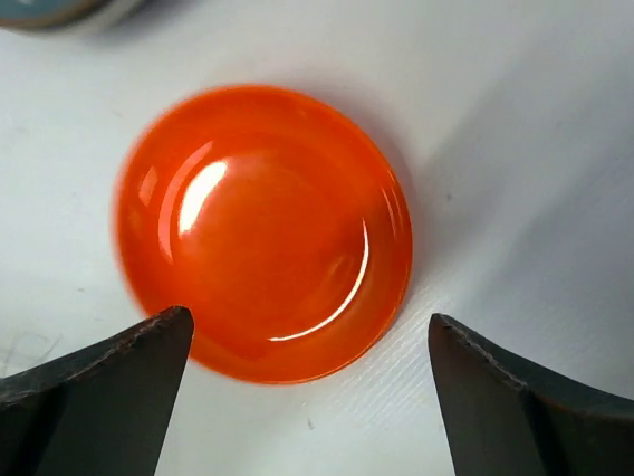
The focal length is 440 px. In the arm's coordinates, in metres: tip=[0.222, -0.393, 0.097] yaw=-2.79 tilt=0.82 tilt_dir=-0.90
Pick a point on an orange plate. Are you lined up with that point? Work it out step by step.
Orange plate: at (261, 215)
Where the gripper would land if lowered straight down: (361, 289)
Offset right in the picture ~ -0.055 m
Offset up in the picture ~ 0.037 m
Picture right, in the arm's axes = (cos(yaw), sin(yaw)) = (cos(-2.79), sin(-2.79)) = (-0.939, -0.344)
Picture up, in the arm's axes = (-sin(yaw), cos(yaw)) = (0.344, -0.939)
Move = offset right * picture right + offset up * picture up = -0.055 * (-0.939, -0.344) + 0.037 * (0.344, -0.939) = (0.064, -0.016) m
Target = tip + move = (0.222, -0.393) + (0.064, -0.016) = (0.286, -0.409) m
Length of the move = sqrt(0.064**2 + (-0.016)**2) = 0.066 m
Lined up (within 0.02 m)? 0.066 >= 0.02, so no
